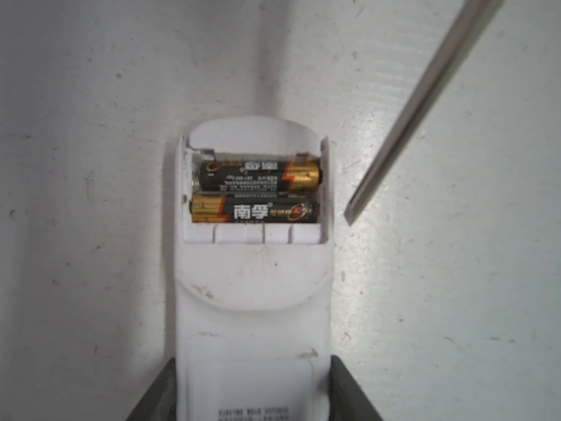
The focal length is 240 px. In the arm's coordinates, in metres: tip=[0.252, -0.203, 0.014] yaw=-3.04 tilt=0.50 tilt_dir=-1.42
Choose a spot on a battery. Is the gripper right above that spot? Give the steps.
Battery: at (239, 175)
Where the gripper would land: (245, 374)
Error right in the picture ≈ -0.001 m
Error up in the picture ≈ 0.069 m
Picture right, in the arm's axes = (cos(yaw), sin(yaw)) = (cos(-3.04), sin(-3.04)) = (-0.995, -0.101)
Picture up, in the arm's axes = (-sin(yaw), cos(yaw)) = (0.101, -0.995)
Move = error right × picture right + error up × picture up = -0.001 × (-0.995, -0.101) + 0.069 × (0.101, -0.995) = (0.008, -0.069) m
Target = tip + move = (0.252, -0.203) + (0.008, -0.069) = (0.260, -0.272) m
Distance to move = √(0.008² + (-0.069)²) = 0.069 m
Lined up (within 0.02 m)? 0.069 ≥ 0.02, so no
